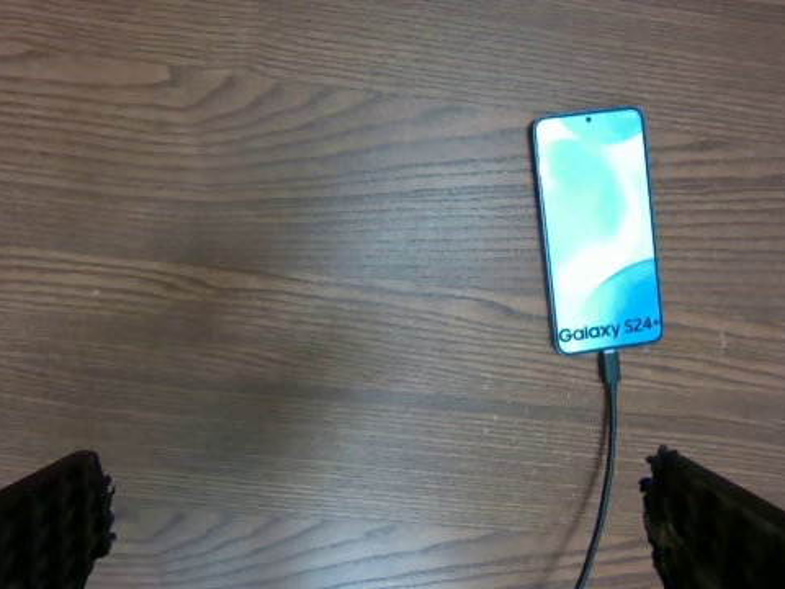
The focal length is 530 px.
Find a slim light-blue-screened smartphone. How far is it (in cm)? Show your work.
Pixel: (589, 144)
Edges: (586, 113), (610, 347)
Size in pixels = √((610 − 586)² + (347 − 113)²) = 235 px
Actual size ≈ 15.4 cm
Distance = focal length × actual size ÷ size in pixels = 530 × 15.4 ÷ 235 = 34.7 cm
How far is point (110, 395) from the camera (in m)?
0.341
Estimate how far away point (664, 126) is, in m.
0.357
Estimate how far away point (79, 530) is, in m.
0.086
